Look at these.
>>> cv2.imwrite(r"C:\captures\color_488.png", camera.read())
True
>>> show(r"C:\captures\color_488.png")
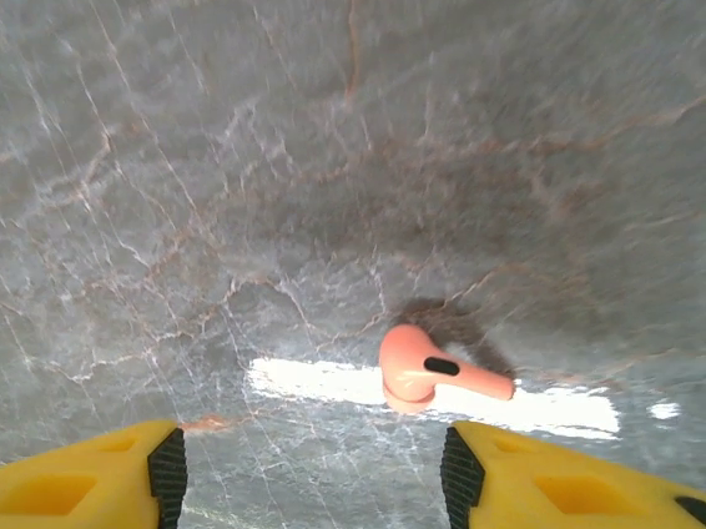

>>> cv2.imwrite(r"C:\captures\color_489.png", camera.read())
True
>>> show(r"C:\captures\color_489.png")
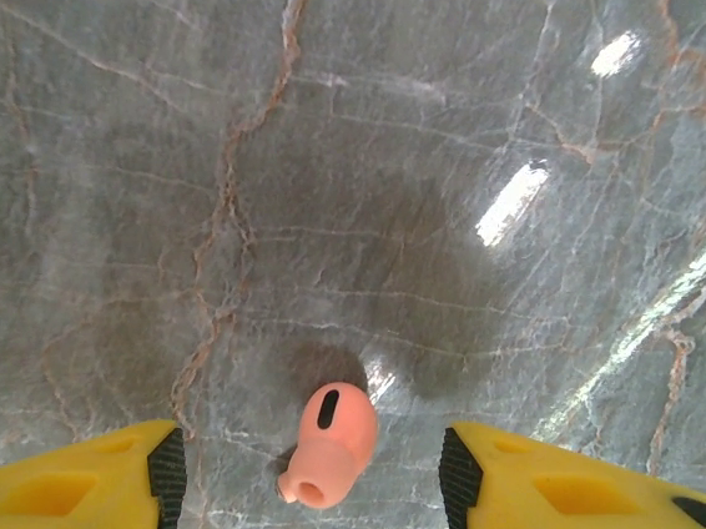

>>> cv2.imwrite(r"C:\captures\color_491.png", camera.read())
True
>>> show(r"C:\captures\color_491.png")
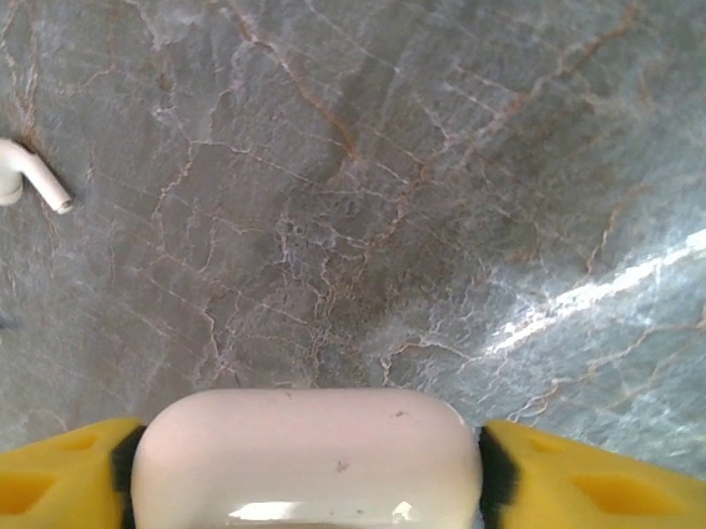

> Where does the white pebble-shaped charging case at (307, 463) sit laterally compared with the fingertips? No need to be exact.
Should be 1 millimeter to the left.
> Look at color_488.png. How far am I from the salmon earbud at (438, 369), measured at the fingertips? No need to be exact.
Approximately 35 millimeters.
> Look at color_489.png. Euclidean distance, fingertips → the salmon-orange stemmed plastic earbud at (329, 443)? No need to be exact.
3 millimeters away.
